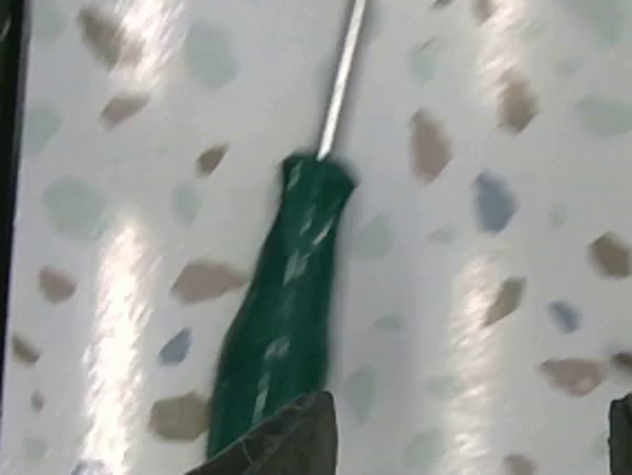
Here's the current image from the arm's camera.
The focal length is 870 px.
Tell me how far into the scene the spot at pixel (x=515, y=182) sits, measured from the camera. Tell me briefly.

It's about 10.5 inches away.

Work out how far the spot at pixel (x=65, y=115) is from the spot at pixel (x=515, y=182). Tell me briefly.

Roughly 5.2 inches in a straight line.

camera to the spot at pixel (x=228, y=376) distance pls
Tell me briefly.

Maybe 9.7 inches.

